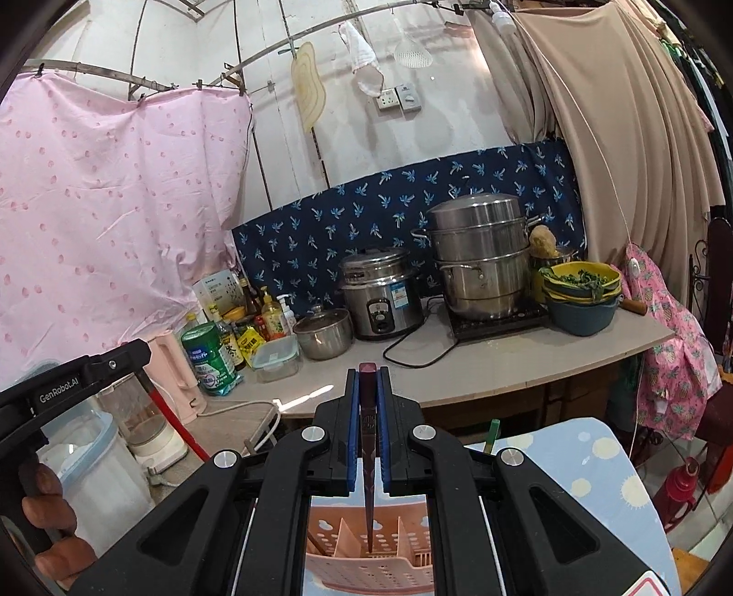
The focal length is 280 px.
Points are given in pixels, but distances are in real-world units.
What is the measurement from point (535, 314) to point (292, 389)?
2.310 feet

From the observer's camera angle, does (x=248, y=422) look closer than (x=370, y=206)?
Yes

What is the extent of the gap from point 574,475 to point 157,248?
1213mm

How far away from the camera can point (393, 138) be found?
1.03 meters

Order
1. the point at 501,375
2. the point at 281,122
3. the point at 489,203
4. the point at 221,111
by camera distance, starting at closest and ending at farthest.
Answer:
1. the point at 501,375
2. the point at 489,203
3. the point at 221,111
4. the point at 281,122

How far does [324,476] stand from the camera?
6.2 centimetres

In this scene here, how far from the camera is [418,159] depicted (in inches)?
41.06

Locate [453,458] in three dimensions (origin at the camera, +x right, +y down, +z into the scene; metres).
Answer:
(0.022, 0.038, 0.063)

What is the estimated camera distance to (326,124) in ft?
3.40

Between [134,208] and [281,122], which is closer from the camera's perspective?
[134,208]

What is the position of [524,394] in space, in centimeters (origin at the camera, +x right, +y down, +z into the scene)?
(41.2, 23.0, 64.5)

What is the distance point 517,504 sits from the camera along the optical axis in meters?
0.04

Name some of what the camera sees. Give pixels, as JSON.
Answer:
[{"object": "dark chopstick", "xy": [369, 458]}]

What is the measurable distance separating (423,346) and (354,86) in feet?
3.63

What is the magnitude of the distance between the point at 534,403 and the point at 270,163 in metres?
1.38

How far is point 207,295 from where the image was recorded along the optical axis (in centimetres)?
98.3

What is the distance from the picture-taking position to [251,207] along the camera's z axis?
1.20m

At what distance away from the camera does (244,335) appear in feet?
3.13
